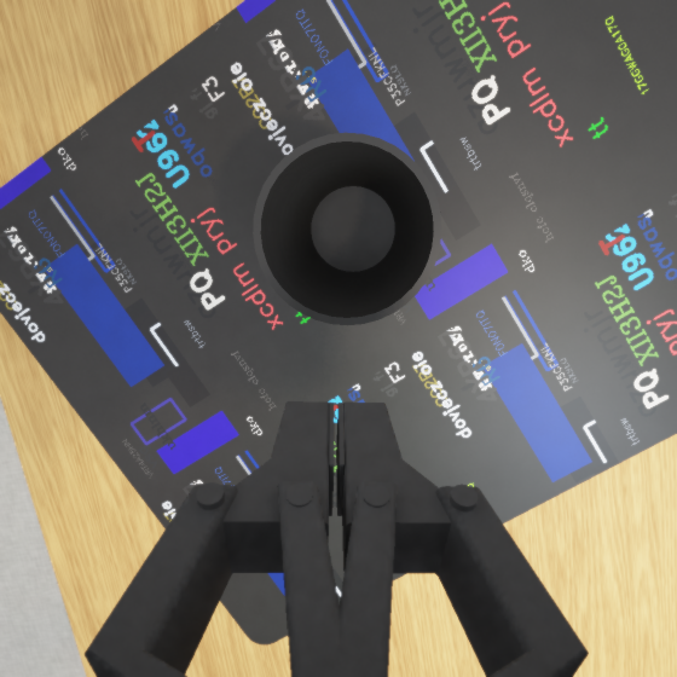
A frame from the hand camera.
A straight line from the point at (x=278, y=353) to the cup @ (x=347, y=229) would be 8 cm long.
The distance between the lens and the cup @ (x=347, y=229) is 28 cm.
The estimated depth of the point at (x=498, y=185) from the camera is 27 cm.
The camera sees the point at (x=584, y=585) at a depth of 32 cm.
